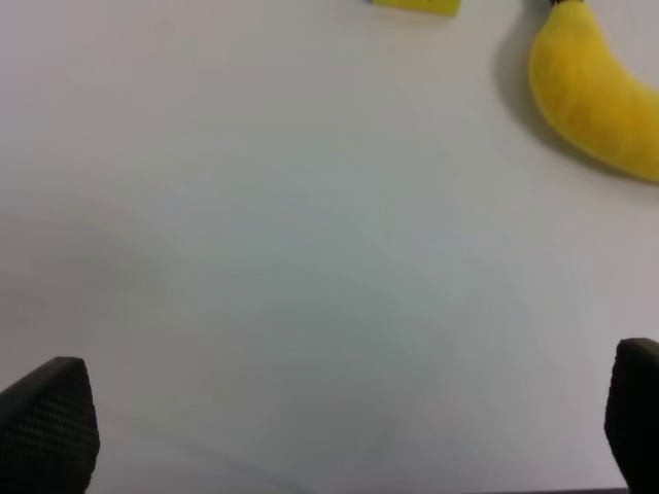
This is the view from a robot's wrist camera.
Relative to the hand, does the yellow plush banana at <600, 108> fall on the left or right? right
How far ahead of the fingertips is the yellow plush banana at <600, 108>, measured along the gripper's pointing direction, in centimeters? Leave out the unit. 24.6
